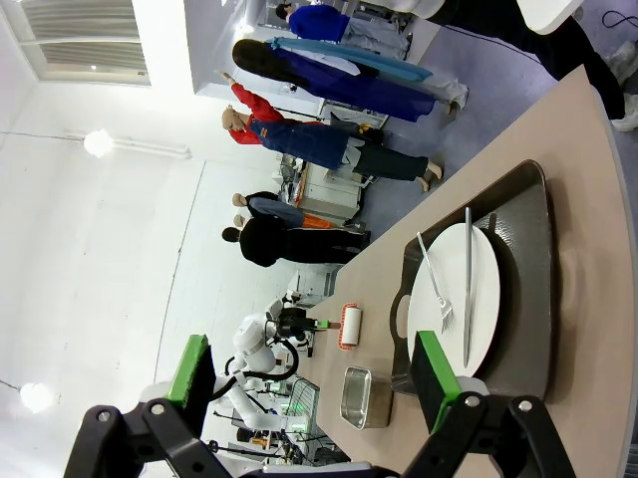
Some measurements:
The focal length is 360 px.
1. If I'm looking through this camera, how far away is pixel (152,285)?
4350 millimeters
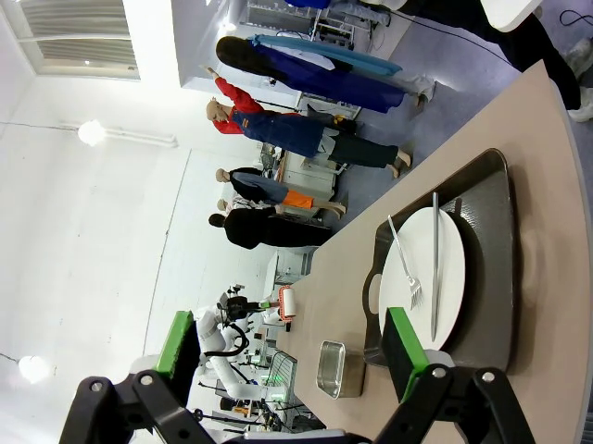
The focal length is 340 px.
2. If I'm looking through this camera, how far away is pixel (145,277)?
4423 millimeters
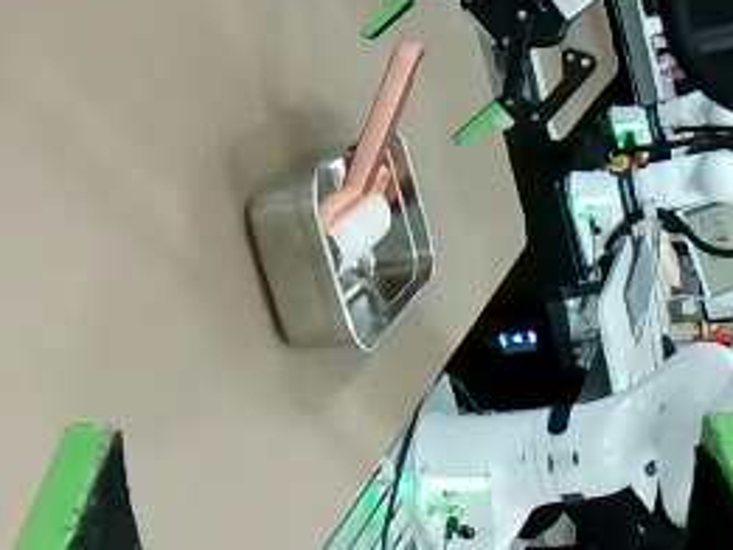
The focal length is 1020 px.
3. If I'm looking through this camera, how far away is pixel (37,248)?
463 millimeters
